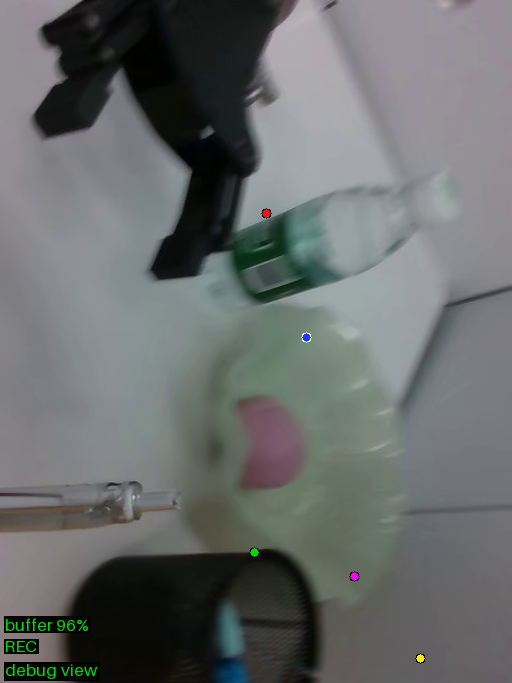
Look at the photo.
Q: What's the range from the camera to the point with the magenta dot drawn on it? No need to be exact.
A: 48 cm.
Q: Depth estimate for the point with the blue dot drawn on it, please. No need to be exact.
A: 51 cm.
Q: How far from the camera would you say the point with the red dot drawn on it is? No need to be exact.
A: 57 cm.
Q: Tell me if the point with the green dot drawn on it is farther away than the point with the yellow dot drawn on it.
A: No.
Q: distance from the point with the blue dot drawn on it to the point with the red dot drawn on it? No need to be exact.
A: 13 cm.
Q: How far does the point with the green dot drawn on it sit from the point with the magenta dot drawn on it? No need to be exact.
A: 19 cm.
